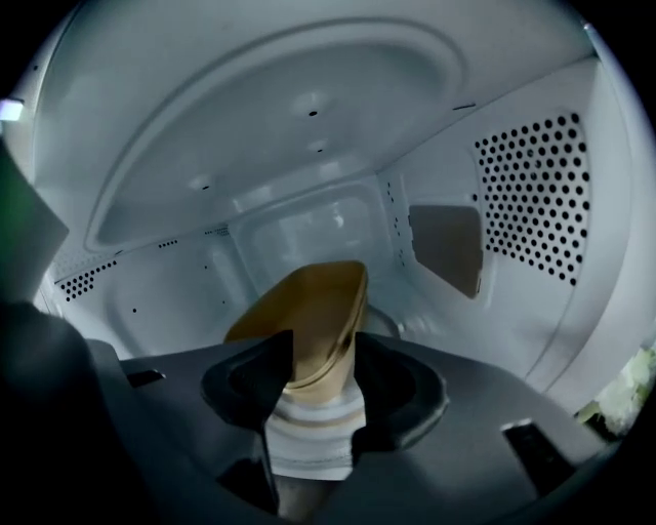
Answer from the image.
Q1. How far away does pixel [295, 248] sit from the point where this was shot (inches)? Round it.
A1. I'd estimate 10 in.

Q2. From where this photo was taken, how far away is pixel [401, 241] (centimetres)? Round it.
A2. Roughly 22 cm from the viewpoint.

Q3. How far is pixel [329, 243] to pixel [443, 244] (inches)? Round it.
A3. Best guess: 7 in.

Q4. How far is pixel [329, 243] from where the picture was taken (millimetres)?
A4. Pixel [329, 243] sits about 262 mm away.

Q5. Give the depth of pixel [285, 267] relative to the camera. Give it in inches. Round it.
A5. It's roughly 11 in from the lens.

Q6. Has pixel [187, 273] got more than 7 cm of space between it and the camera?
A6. Yes.

